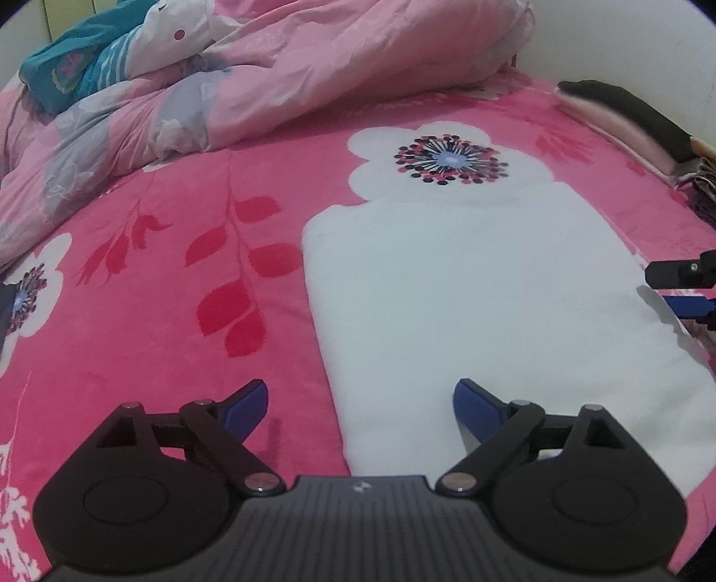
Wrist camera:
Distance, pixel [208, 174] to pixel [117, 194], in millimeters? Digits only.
186
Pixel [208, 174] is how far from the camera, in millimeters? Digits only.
395
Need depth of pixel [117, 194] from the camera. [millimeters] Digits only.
410
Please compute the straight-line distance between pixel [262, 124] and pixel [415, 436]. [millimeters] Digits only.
442
